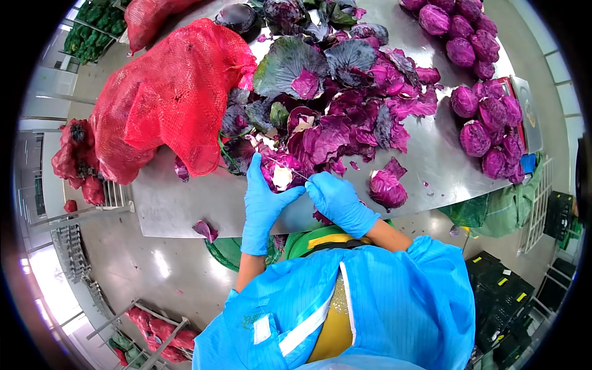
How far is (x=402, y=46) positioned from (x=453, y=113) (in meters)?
0.249

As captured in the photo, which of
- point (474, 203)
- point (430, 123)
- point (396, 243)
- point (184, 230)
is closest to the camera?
point (396, 243)

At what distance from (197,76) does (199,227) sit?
1.360ft

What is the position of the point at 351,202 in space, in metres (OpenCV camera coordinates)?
(0.090, 0.038, 0.332)

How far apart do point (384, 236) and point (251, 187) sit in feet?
0.897

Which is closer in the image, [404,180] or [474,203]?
[404,180]

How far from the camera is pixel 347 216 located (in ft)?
1.077

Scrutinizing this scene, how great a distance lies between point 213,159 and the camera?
391 mm

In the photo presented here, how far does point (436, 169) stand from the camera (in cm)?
42.6

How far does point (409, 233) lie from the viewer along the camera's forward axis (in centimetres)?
121.5

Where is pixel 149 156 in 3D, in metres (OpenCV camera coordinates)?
(-0.483, -0.079, 0.456)

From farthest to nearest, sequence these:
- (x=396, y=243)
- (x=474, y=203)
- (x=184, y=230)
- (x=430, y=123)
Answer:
(x=474, y=203)
(x=184, y=230)
(x=430, y=123)
(x=396, y=243)

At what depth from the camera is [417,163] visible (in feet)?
1.403

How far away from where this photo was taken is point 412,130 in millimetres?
421

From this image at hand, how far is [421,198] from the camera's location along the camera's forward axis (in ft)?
1.425

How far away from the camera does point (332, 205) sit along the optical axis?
0.325 m

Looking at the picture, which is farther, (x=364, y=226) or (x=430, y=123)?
(x=430, y=123)

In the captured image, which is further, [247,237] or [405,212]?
[405,212]

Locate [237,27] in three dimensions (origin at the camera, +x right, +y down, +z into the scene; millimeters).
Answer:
(-179, -431, 380)

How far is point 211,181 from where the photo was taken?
1.602 feet

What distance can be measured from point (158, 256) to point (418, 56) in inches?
94.70

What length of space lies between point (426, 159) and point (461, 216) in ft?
2.619

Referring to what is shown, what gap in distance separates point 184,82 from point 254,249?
35.7 cm
